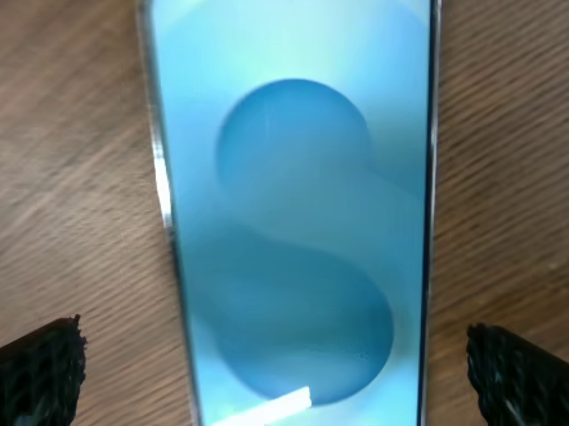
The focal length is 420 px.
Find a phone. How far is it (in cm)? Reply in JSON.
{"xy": [291, 50], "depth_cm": 9.9}
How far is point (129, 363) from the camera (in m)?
0.134
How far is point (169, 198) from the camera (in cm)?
11.1
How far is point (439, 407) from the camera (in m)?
0.133
